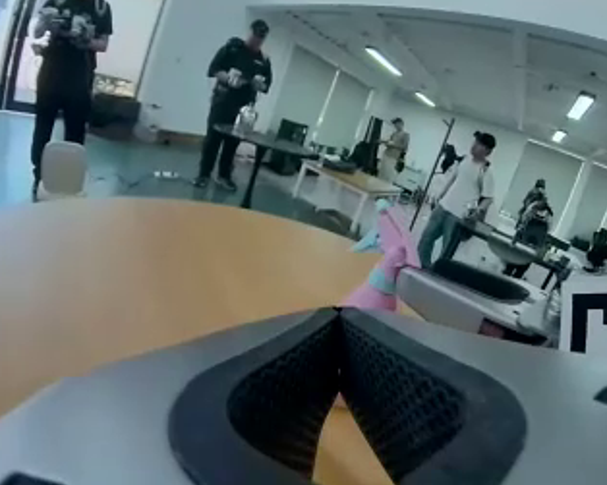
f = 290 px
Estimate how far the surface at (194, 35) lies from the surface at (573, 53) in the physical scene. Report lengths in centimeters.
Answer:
370.6 cm
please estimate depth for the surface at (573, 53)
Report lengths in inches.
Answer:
54.1 in
